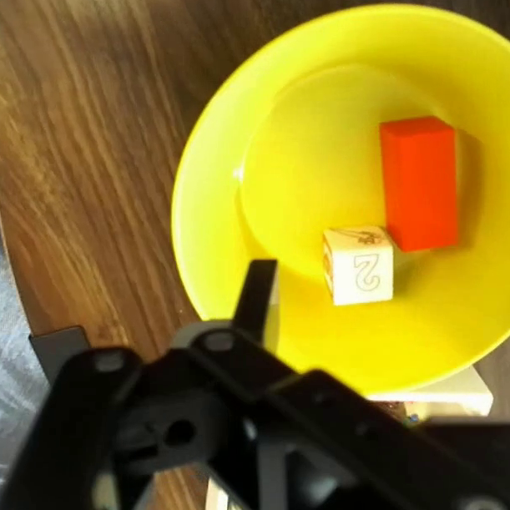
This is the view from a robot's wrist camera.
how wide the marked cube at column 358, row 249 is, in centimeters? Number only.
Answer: 3.5
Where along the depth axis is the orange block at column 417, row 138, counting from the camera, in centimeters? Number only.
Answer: 28.1
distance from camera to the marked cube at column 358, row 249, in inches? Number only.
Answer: 11.8
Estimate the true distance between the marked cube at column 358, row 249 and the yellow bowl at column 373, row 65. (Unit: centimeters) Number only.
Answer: 8.9
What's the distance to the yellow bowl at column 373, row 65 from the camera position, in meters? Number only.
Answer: 0.294
